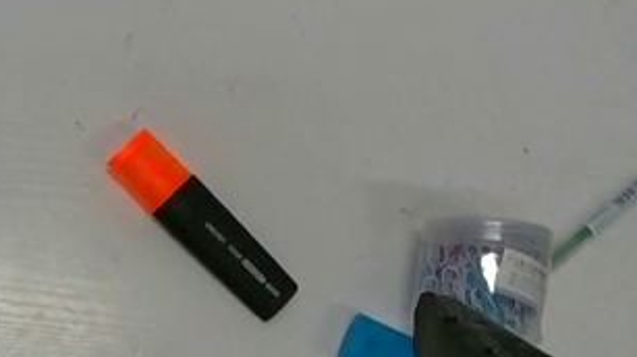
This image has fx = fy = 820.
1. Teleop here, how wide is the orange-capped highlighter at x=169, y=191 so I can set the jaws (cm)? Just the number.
2.6
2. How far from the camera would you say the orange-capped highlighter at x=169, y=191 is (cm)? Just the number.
36.8
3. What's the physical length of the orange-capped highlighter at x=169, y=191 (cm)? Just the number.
10.2
